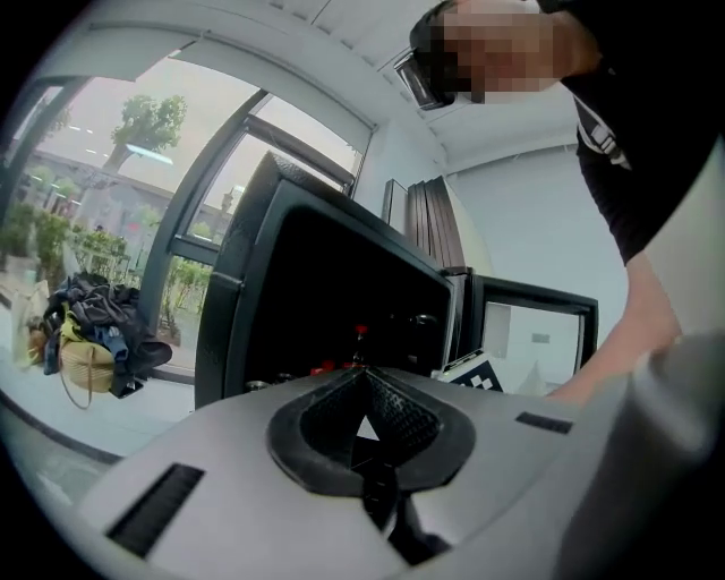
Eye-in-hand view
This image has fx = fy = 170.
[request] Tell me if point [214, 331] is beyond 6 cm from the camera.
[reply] yes
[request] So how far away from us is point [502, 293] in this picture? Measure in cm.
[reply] 27.5 cm
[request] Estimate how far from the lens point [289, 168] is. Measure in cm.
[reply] 11.9 cm
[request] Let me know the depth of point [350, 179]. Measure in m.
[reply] 1.158 m
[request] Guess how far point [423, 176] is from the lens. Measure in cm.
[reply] 134.8 cm
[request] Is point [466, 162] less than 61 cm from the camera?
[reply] no
